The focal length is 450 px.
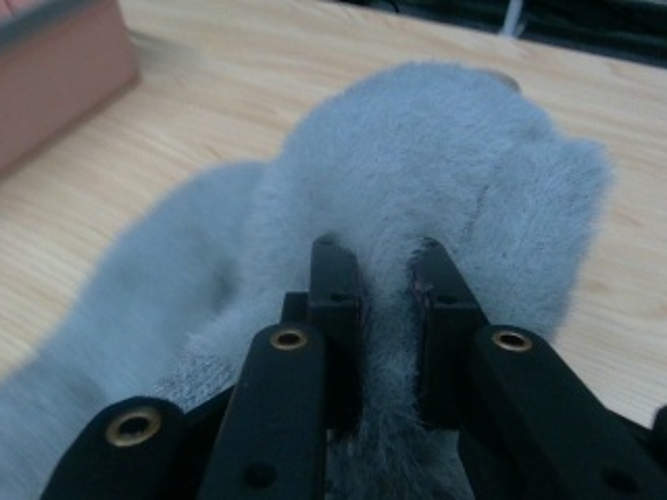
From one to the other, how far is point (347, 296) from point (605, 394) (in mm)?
195

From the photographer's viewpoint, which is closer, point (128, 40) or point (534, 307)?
point (534, 307)

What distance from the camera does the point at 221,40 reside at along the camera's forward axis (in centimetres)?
42.9

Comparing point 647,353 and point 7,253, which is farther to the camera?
point 7,253

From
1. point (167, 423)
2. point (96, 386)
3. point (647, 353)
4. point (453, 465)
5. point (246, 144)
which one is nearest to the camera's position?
point (167, 423)

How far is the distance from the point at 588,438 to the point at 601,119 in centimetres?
35.8

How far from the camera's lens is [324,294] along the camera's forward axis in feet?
0.26

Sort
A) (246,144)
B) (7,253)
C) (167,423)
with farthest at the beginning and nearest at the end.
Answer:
1. (246,144)
2. (7,253)
3. (167,423)

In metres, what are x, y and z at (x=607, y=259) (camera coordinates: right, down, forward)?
(0.158, 0.005, 0.262)

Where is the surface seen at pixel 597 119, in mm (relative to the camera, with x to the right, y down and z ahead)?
(198, -98, 341)

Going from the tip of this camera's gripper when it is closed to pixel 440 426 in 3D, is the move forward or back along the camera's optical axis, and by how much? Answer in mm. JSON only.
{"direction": "back", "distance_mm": 32}

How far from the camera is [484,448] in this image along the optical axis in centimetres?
6.7

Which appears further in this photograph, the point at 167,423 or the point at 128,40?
the point at 128,40

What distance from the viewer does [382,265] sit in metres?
0.10

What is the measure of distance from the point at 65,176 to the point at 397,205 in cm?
30.0

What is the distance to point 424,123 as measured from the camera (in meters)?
0.11

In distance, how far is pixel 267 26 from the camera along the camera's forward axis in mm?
445

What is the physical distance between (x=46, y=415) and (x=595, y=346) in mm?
253

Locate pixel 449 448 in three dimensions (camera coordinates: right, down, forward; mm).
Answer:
(22, 37, 85)

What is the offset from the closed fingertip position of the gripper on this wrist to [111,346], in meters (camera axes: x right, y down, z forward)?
(-0.109, 0.038, 0.093)

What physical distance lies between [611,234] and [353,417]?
0.26 metres

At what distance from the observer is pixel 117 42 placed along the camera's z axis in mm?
351

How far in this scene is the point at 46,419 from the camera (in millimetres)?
177

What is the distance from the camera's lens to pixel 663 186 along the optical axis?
0.30m

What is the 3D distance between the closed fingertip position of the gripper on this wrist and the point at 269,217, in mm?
28

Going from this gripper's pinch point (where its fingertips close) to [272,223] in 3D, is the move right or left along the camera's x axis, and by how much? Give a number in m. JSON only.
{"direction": "left", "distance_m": 0.023}

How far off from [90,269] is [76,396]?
0.10 metres
